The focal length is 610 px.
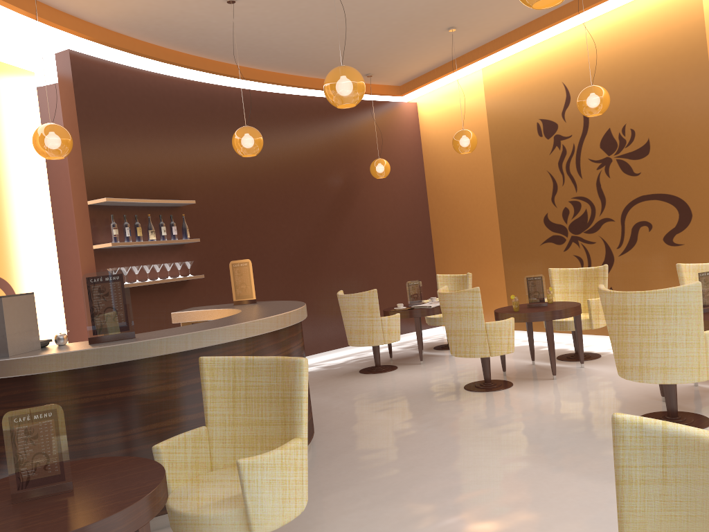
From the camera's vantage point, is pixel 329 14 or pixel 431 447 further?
pixel 329 14

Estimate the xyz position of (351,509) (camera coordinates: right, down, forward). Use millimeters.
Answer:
(-18, 1391, 3509)

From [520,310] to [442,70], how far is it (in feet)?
13.7

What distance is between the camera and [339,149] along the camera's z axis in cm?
919

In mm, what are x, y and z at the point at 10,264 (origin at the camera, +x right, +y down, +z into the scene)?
(-3410, -10, 6090)

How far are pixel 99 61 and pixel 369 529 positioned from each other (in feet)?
18.1

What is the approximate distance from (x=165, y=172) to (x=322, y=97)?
294 cm

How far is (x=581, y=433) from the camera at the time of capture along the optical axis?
4.34 meters

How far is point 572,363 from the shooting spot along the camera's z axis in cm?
667

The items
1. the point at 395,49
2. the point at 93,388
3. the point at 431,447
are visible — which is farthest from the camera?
the point at 395,49

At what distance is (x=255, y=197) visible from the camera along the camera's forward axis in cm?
817

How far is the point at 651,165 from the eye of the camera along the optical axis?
22.3 ft

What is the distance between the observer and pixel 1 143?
614 centimetres

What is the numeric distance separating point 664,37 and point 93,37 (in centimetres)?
589

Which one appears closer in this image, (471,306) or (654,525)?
(654,525)

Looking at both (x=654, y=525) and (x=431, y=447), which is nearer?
(x=654, y=525)

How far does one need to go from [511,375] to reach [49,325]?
489cm

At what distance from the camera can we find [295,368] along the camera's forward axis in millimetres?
2702

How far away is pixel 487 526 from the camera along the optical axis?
10.2 ft

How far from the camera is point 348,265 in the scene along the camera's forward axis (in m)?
9.16

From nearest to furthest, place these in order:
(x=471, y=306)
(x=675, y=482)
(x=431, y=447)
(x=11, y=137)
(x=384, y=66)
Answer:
(x=675, y=482) < (x=431, y=447) < (x=471, y=306) < (x=11, y=137) < (x=384, y=66)

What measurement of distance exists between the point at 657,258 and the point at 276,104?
523cm

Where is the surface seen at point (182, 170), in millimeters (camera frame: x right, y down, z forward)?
(-2051, -1143, 7321)
